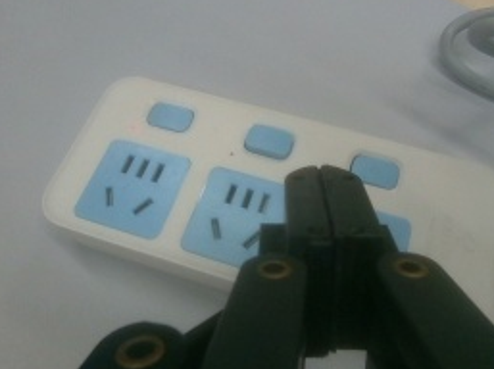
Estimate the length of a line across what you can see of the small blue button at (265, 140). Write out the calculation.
True size ≈ 1.9 cm
Opposite edges: (247, 136), (294, 147)
Apparent size = sqrt((294 - 247)^2 + (147 - 136)^2) = 48 px
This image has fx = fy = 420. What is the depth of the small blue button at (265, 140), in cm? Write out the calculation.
Distance = focal length * true size / apparent size = 420 * 1.9 / 48 = 16.6 cm
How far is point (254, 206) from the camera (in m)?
0.15
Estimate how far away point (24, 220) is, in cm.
18.0
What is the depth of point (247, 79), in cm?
21.5
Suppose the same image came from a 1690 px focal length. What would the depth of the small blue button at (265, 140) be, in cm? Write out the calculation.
Distance = focal length * true size / apparent size = 1690 * 1.9 / 48 = 66.9 cm
